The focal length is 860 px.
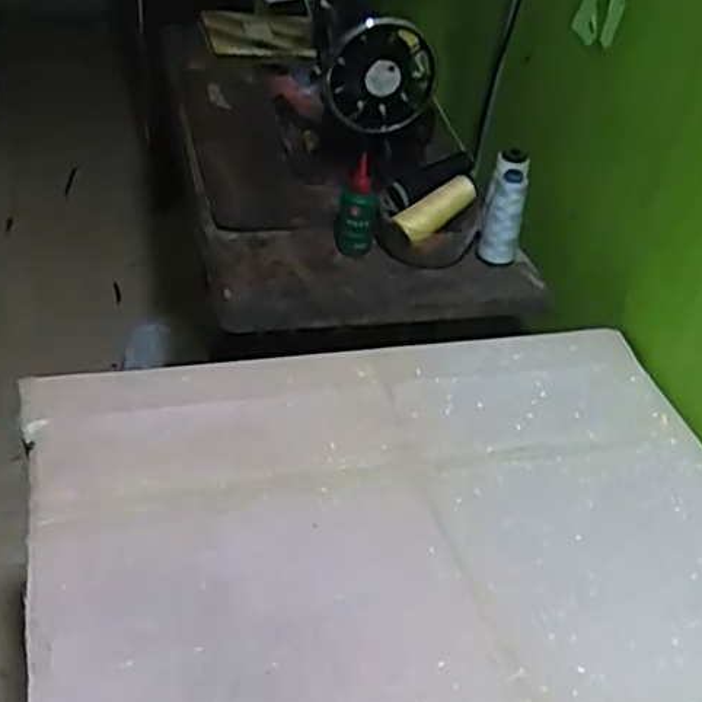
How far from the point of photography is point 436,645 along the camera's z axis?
624 mm

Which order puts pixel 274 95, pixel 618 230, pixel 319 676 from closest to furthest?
1. pixel 319 676
2. pixel 618 230
3. pixel 274 95

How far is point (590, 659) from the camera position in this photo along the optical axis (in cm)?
62.9

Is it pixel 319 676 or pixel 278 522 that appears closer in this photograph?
pixel 319 676

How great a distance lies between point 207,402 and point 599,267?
481 millimetres

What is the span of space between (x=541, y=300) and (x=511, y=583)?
1.432 ft

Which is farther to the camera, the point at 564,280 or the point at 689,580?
the point at 564,280

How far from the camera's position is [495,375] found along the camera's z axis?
0.861 meters

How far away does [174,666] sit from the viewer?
1.935 feet

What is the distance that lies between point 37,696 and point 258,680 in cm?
14.3

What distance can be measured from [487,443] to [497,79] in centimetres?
61.7

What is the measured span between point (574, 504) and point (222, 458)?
0.311 metres

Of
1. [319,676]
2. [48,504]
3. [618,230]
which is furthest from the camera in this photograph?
[618,230]

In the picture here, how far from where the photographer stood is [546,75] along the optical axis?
1.115 metres

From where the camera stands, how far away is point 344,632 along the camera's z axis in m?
0.626

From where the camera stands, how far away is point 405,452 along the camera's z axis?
76.8 centimetres

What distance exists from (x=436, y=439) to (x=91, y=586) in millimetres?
322

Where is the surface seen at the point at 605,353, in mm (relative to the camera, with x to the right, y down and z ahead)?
(265, 2, 890)

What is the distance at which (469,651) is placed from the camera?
0.623 meters

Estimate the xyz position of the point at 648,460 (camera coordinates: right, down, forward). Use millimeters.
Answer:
(278, 103, 793)

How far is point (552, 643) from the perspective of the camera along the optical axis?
0.634m

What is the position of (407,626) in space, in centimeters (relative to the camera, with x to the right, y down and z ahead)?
(4.2, 20.6, 63.6)

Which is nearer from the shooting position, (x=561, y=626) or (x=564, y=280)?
(x=561, y=626)
